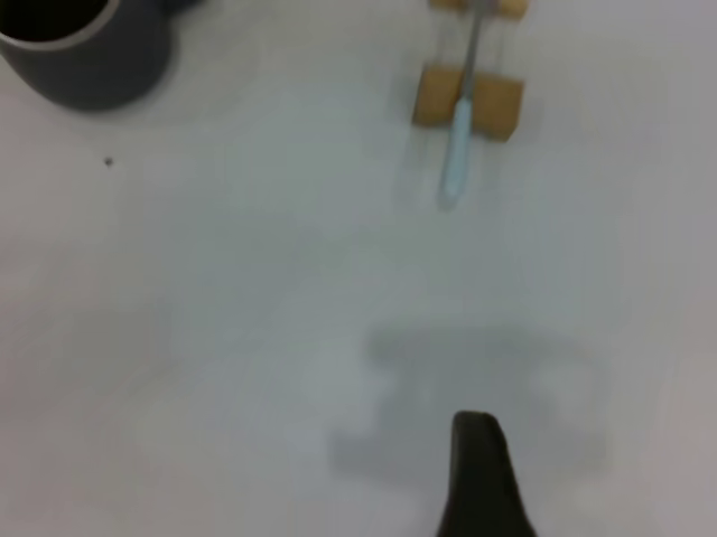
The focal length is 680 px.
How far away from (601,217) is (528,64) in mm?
112

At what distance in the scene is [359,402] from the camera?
40.7cm

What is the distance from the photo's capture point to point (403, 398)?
0.408 m

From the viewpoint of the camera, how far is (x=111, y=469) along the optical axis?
399 millimetres

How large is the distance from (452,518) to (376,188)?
352 millimetres

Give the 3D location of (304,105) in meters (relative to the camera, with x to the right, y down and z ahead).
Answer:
(-0.032, -0.109, 0.441)

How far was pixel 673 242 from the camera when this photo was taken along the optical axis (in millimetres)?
428

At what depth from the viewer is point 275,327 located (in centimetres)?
41.4

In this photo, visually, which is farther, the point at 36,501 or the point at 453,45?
the point at 453,45

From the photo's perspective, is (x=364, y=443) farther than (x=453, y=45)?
No

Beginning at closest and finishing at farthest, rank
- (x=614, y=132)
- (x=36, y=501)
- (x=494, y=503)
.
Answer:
(x=494, y=503)
(x=36, y=501)
(x=614, y=132)

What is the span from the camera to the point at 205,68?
445 mm

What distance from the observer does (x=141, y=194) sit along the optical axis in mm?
428

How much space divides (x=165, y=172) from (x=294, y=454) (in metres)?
0.192

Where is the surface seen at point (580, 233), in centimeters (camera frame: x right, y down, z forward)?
(14.2, -2.6, 42.8)

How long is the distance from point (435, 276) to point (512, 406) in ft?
0.296

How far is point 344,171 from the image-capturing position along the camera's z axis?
43.3 cm

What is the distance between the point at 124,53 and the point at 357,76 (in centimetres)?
14.4

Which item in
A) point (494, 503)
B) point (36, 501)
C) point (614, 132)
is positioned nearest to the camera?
point (494, 503)

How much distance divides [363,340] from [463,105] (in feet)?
0.504

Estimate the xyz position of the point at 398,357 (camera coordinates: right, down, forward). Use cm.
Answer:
(2.7, 5.1, 41.2)

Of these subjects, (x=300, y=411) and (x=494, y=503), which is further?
(x=300, y=411)

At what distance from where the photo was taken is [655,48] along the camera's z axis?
453 millimetres
